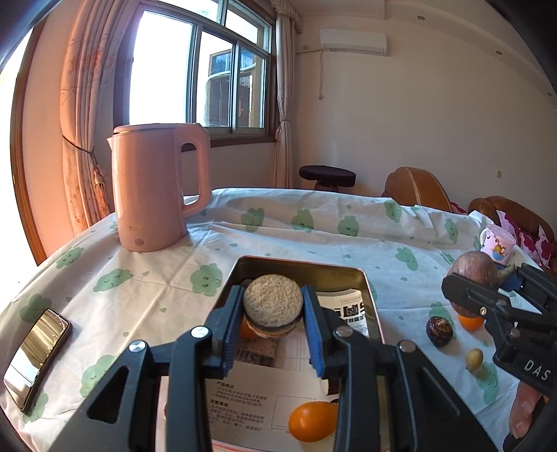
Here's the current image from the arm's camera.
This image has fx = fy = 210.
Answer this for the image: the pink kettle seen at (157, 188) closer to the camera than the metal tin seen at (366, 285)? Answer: no
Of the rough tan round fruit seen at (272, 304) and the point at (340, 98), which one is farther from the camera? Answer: point at (340, 98)
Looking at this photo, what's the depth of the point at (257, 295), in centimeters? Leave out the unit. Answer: 10.9
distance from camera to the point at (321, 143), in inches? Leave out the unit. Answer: 91.8
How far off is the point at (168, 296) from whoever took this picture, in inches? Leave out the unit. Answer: 9.3
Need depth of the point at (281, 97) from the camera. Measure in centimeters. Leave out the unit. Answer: 191.6
